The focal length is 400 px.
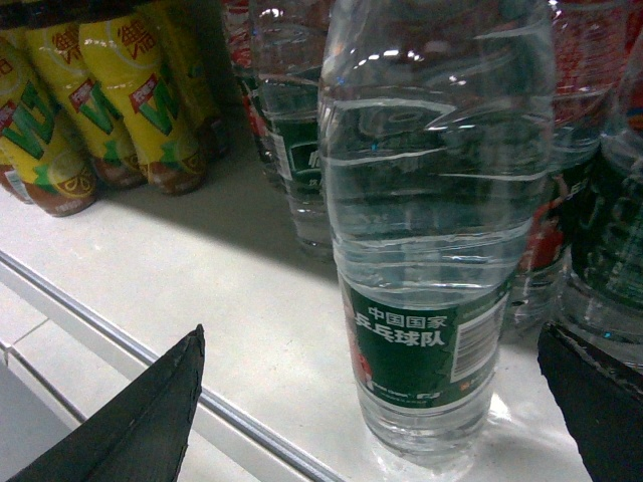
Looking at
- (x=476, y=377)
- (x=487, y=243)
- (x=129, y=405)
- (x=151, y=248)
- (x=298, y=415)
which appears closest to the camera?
(x=129, y=405)

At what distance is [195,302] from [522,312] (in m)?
0.22

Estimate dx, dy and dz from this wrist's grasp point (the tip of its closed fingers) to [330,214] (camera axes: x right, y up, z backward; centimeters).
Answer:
(-0.9, 3.3, -1.9)

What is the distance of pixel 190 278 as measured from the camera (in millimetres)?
321

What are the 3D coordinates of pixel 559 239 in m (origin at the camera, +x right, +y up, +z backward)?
(0.103, 0.004, -0.179)

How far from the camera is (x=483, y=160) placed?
0.305ft

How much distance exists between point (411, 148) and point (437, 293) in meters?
0.04

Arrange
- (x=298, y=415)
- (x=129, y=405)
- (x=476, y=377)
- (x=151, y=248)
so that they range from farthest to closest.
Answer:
(x=151, y=248) > (x=298, y=415) > (x=476, y=377) > (x=129, y=405)

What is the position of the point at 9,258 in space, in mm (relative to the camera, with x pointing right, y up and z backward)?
(-312, -10, -389)

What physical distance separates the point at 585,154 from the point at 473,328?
91 millimetres

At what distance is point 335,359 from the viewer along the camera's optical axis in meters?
0.24

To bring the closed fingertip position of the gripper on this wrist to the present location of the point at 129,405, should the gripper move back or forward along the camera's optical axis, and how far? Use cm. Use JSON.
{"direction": "back", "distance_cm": 2.8}

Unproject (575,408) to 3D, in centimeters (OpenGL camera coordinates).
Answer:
(5.4, -3.5, -8.7)

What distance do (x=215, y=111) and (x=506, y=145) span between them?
1.360ft

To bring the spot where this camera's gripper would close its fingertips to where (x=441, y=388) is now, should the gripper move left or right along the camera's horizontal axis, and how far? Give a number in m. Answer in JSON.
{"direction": "right", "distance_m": 0.028}

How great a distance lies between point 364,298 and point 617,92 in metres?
0.12

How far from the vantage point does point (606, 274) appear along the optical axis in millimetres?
165

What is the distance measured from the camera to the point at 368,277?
0.11 m

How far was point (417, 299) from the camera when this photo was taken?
0.11m

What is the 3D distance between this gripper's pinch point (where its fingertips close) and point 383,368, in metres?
0.04

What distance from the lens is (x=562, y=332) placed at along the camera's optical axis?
92 mm

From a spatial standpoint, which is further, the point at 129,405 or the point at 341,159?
the point at 341,159

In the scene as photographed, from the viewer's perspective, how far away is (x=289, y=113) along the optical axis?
0.23 meters

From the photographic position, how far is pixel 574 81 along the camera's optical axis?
13.9 cm

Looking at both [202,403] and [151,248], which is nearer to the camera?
[202,403]
